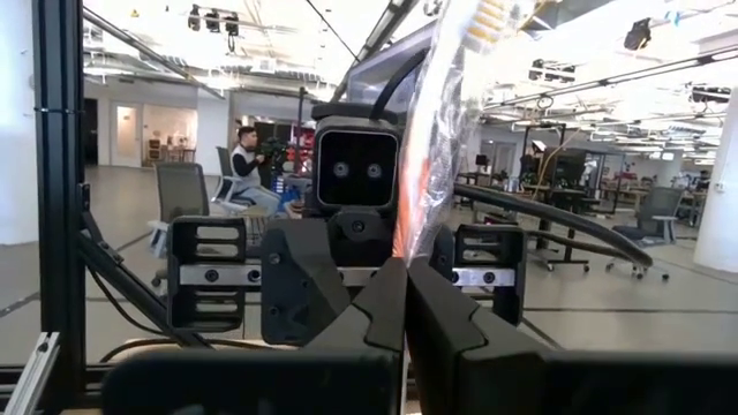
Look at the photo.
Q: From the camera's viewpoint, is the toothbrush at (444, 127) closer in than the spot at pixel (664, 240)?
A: Yes
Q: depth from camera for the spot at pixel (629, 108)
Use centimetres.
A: Estimated at 481.7cm.
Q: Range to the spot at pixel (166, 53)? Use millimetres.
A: Depth: 4638mm.
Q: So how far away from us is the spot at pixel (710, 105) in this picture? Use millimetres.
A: 4769mm or so.
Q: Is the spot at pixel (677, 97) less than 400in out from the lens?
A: Yes
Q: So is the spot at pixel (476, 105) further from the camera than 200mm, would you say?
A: No
